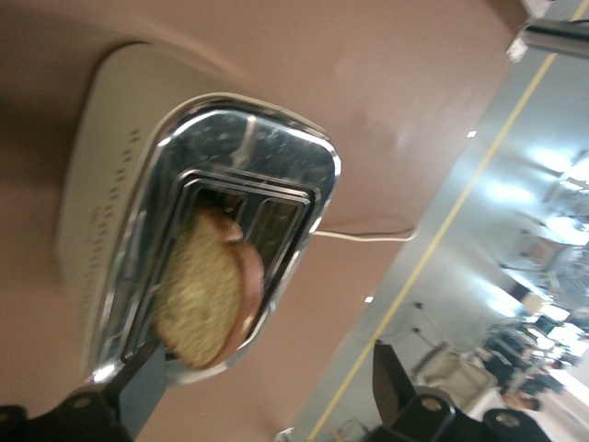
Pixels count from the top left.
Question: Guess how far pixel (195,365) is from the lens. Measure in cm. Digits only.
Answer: 24.5

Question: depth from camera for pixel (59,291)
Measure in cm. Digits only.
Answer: 39.5

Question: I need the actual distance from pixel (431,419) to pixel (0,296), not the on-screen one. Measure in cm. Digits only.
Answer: 43.1

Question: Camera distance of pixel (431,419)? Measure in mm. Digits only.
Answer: 98

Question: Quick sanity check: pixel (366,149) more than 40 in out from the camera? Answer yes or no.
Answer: no

